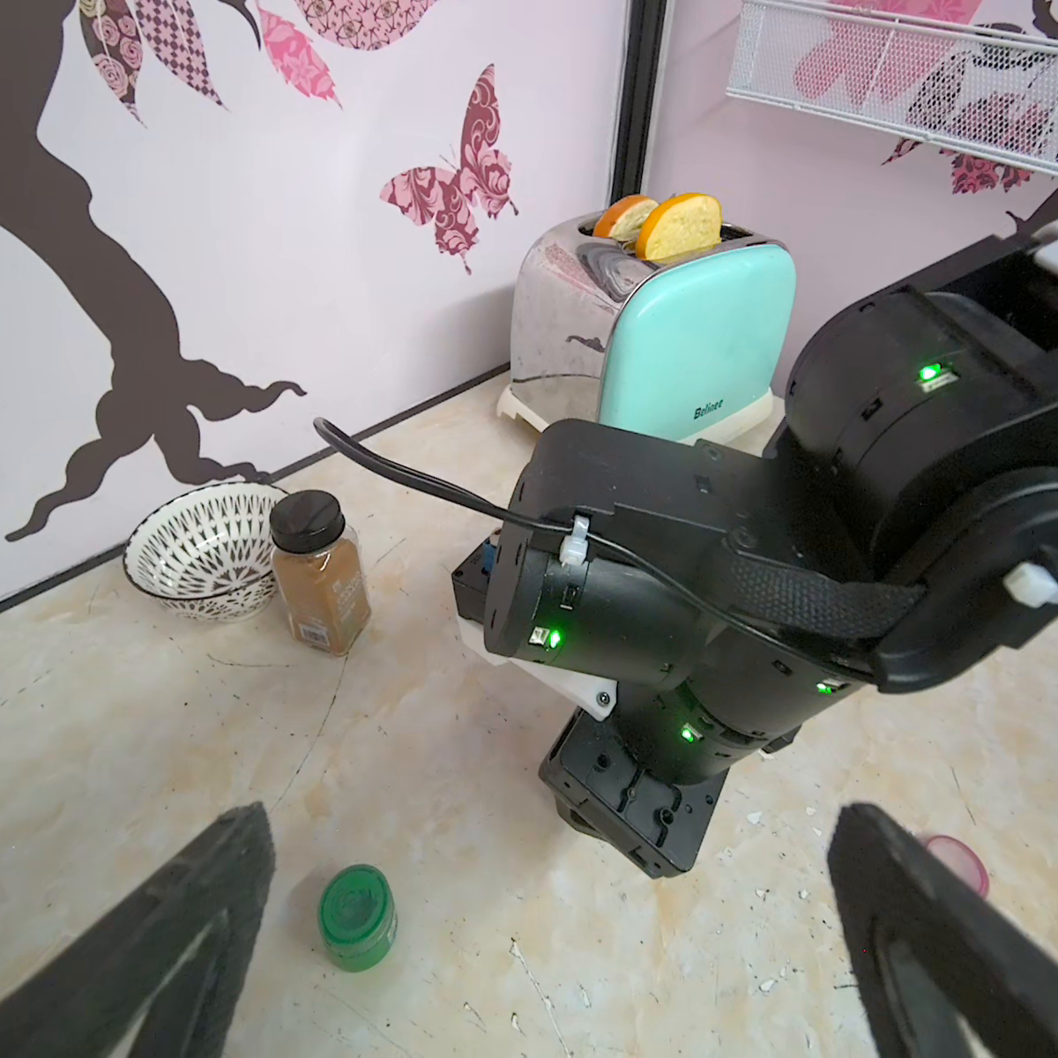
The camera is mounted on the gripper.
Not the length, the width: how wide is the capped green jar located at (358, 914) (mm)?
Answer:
About 34 millimetres
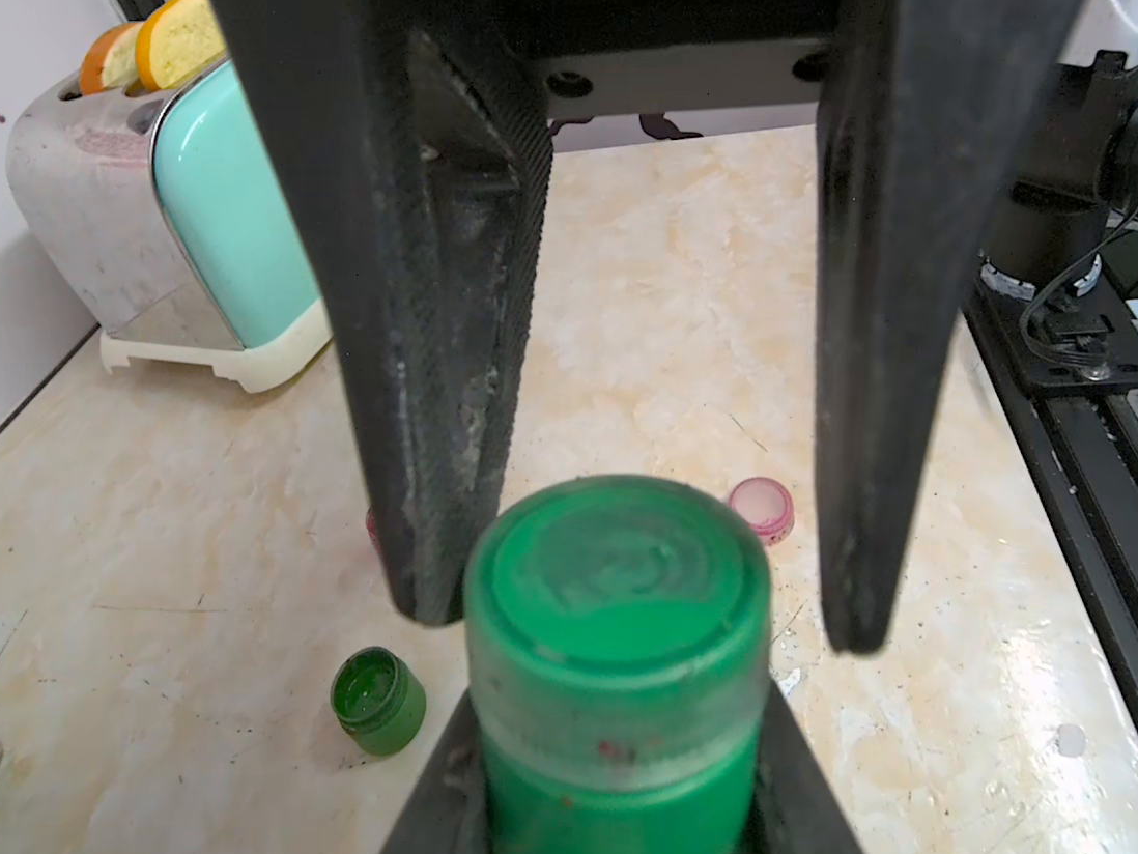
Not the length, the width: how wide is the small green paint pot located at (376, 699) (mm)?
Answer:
About 44 millimetres
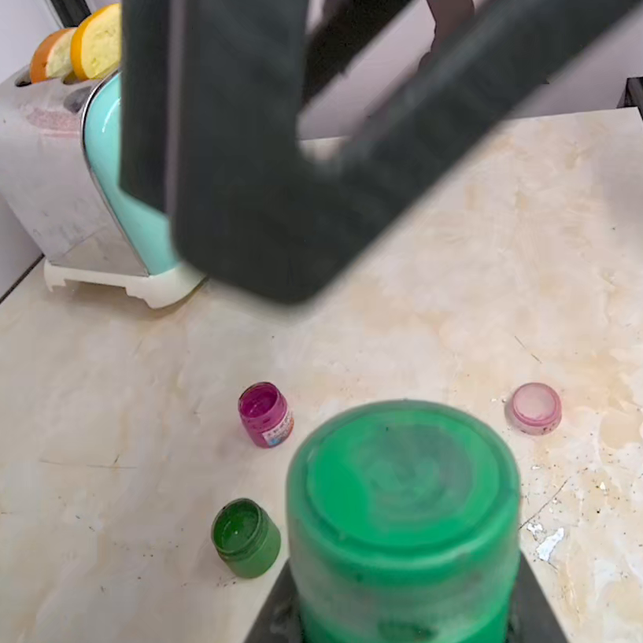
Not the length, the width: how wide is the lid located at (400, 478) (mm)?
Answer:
About 31 millimetres
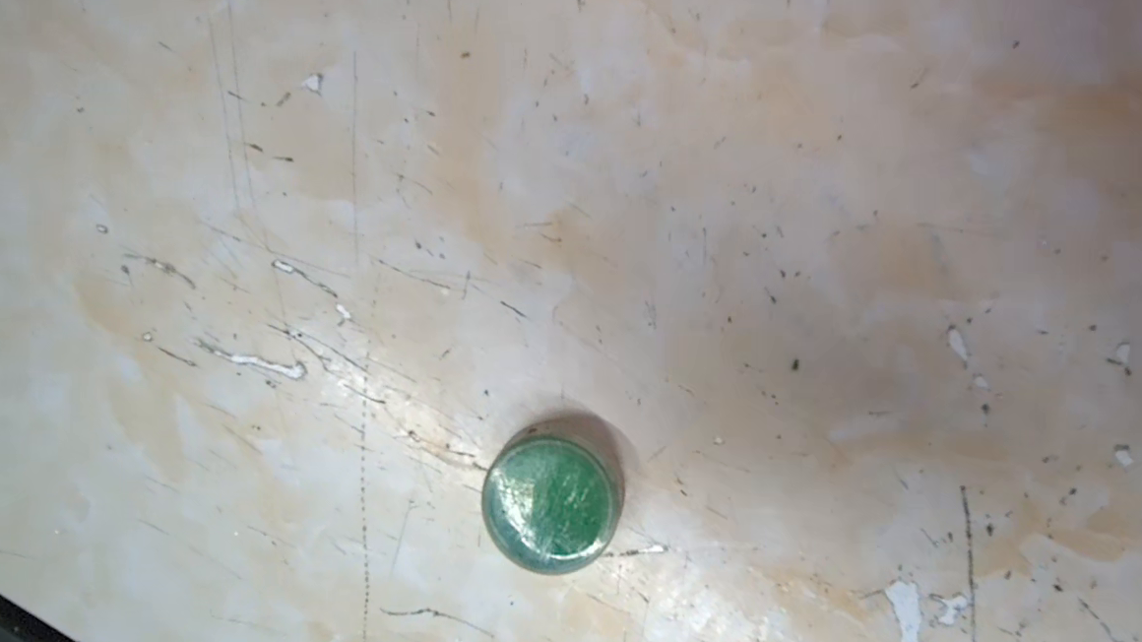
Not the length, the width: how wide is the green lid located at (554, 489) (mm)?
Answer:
About 32 millimetres
